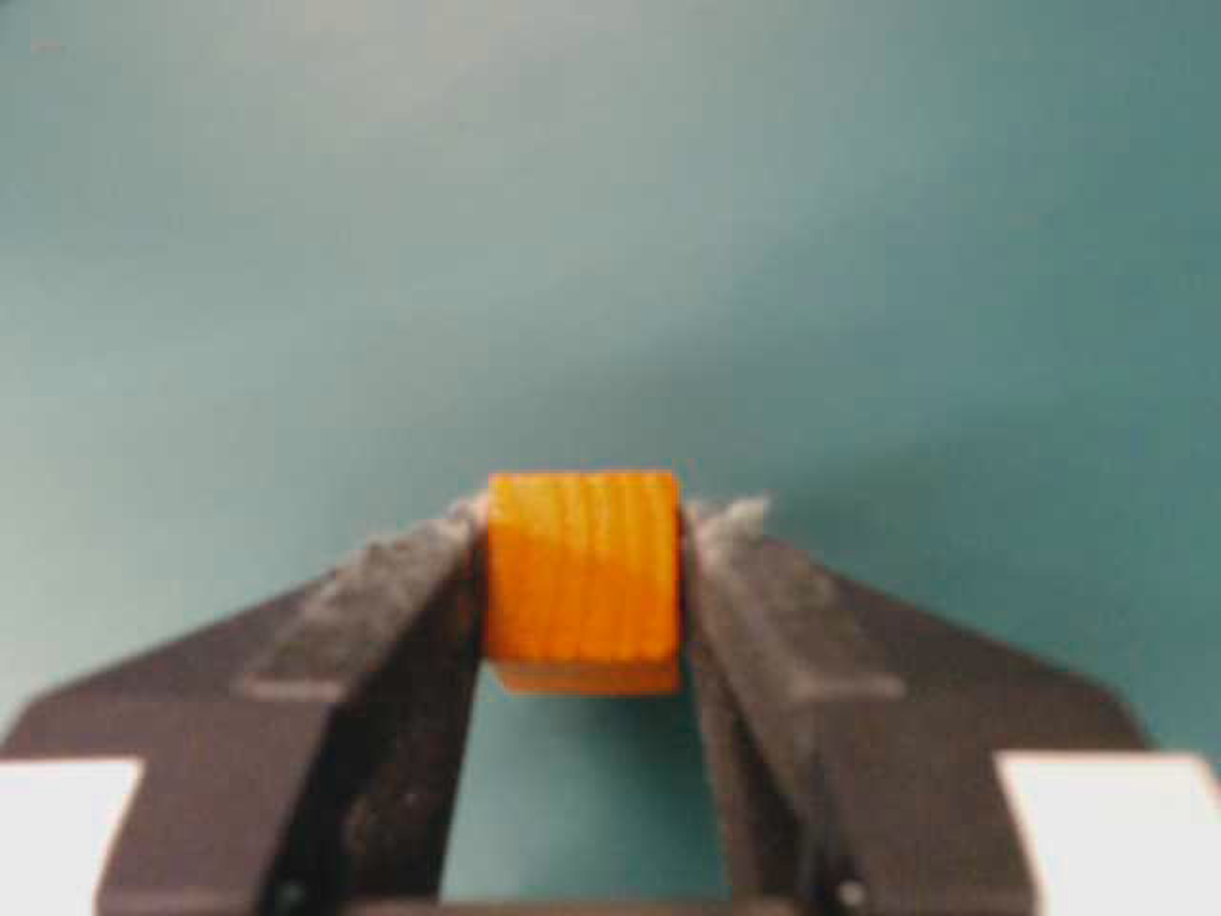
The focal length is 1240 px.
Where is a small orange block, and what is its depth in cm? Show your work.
Pixel: (582, 577)
Endpoints: (487, 582), (680, 582)
Apparent size = 680 - 487 = 193 px
Real size ≈ 2.1 cm
Depth = focal length * real size / apparent size = 1240 * 2.1 / 193 = 13.5 cm
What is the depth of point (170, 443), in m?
0.170
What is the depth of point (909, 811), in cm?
7.8
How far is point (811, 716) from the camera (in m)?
0.087
